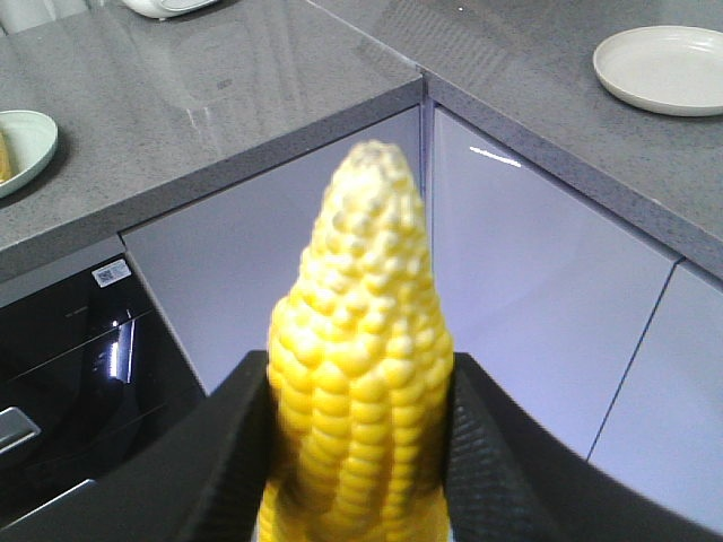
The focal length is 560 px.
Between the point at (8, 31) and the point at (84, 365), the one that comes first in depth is the point at (84, 365).
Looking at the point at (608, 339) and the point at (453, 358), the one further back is the point at (608, 339).
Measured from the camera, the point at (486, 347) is 1037 mm away.
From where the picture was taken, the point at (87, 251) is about 668 mm away.
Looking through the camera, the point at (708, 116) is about 635 mm away.
